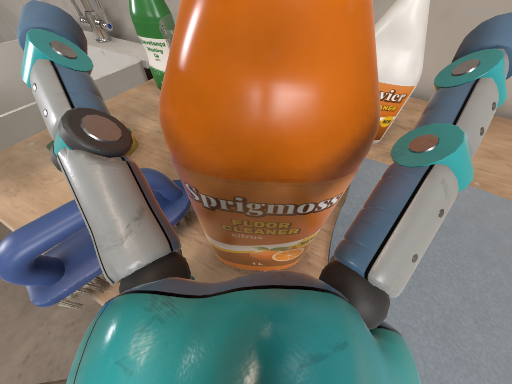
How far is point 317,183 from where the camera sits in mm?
82

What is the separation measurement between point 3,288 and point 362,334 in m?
1.68

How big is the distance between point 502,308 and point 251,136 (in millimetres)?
293

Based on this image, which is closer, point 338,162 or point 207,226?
point 338,162

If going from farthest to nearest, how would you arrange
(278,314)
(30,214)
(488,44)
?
(30,214)
(488,44)
(278,314)

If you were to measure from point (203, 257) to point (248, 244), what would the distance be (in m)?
0.09

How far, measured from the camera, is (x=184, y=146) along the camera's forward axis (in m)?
0.07

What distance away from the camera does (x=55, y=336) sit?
84.7cm

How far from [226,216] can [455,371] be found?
0.736 feet

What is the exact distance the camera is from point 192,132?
0.07 m

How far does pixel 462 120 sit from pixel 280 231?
0.299ft

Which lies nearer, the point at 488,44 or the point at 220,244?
the point at 488,44

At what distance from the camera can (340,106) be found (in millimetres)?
61

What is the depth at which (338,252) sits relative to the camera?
0.159ft

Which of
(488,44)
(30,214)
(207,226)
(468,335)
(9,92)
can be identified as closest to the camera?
(488,44)

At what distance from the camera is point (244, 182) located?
82 mm

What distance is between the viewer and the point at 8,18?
1.01 meters

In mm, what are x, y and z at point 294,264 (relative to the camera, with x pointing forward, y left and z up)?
(196, -40, -76)

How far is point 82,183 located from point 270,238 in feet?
0.34

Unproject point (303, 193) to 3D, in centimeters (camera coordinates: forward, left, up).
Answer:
(8.7, -2.2, -0.1)

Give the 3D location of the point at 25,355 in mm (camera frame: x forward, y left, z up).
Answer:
(806, 994, -705)

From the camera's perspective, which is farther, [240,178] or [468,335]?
[468,335]

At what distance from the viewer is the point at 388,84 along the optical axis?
0.25 m
